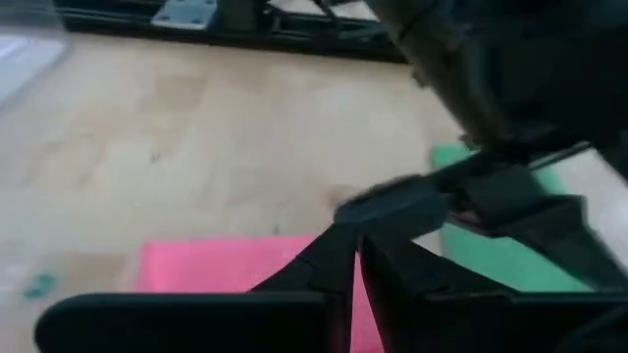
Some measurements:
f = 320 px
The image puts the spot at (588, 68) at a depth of 0.084 m.
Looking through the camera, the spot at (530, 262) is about 0.207 m away.
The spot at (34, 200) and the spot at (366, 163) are 0.218 m apart.
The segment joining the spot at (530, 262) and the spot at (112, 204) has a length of 0.273 m.
